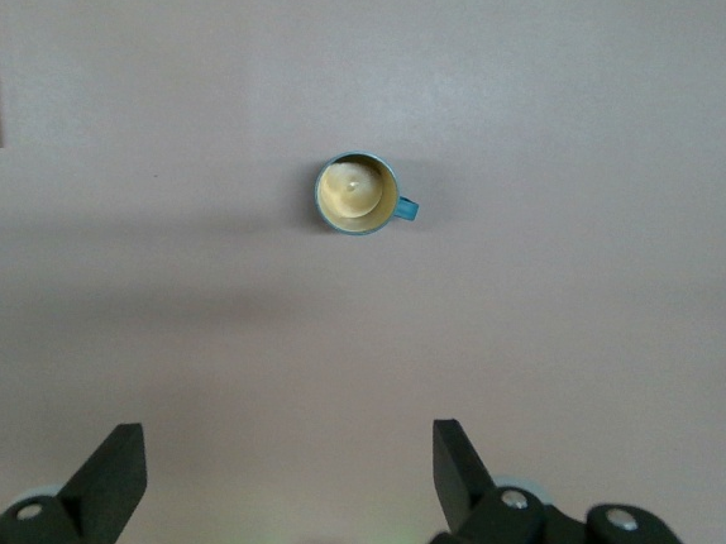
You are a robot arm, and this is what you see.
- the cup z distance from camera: 58.0 centimetres
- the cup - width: 9.5 centimetres
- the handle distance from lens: 55.2 centimetres
